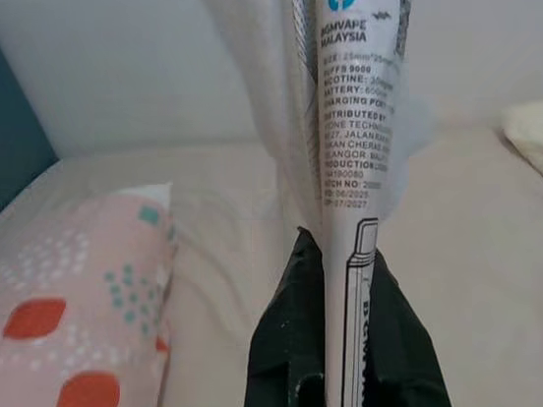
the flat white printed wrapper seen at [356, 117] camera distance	6.2 centimetres
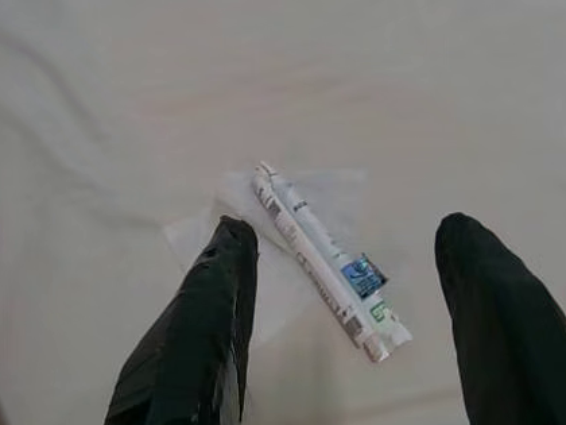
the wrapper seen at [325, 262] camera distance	35.3 centimetres
